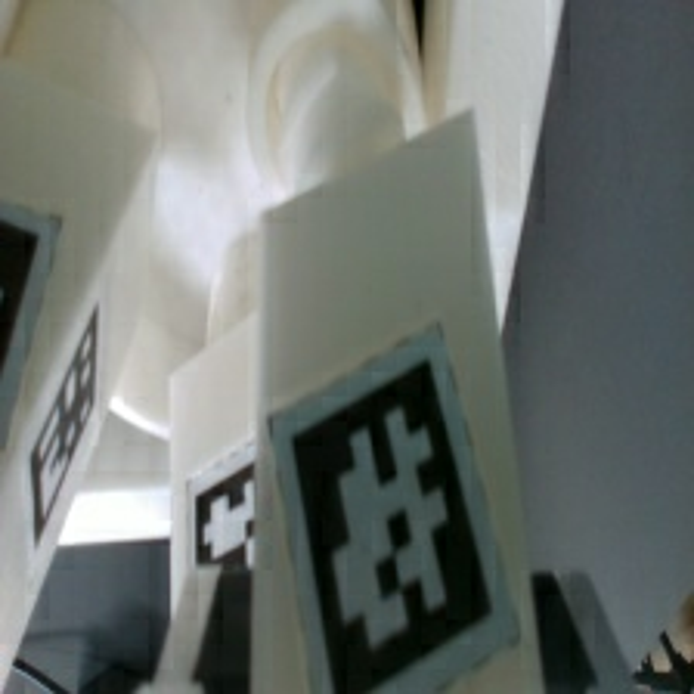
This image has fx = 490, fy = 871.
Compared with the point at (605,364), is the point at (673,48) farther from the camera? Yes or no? no
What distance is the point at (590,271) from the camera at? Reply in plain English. Approximately 168 mm.
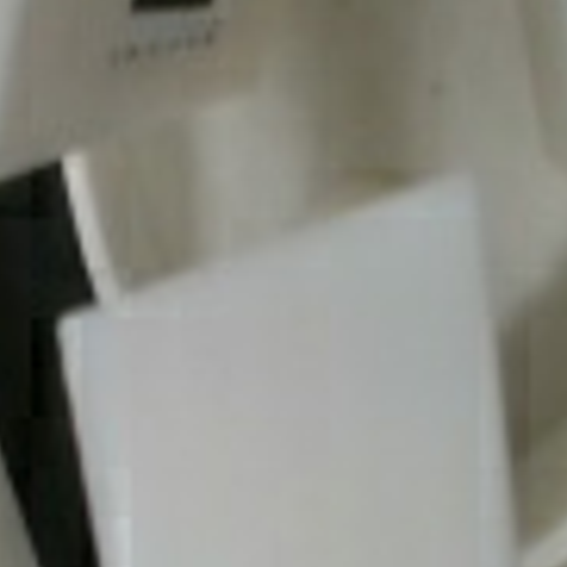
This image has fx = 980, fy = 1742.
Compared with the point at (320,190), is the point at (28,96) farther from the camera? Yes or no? no
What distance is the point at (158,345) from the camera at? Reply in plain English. Approximately 79 mm.
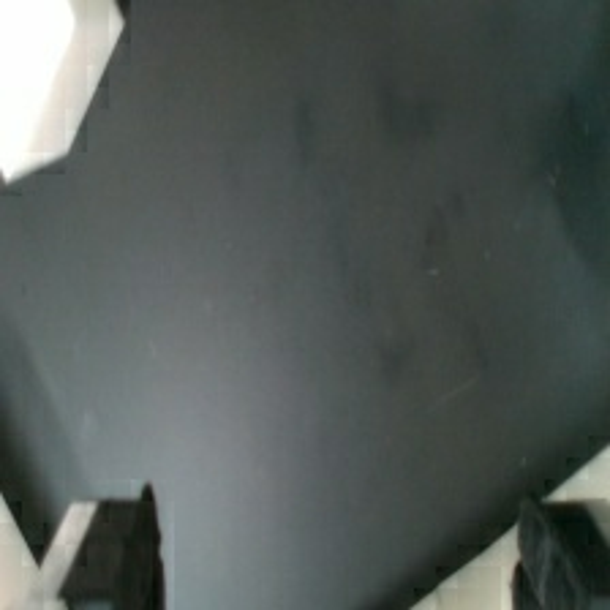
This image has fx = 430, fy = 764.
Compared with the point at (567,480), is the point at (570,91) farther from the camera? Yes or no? no
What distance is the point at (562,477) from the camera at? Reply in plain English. Approximately 185 mm.
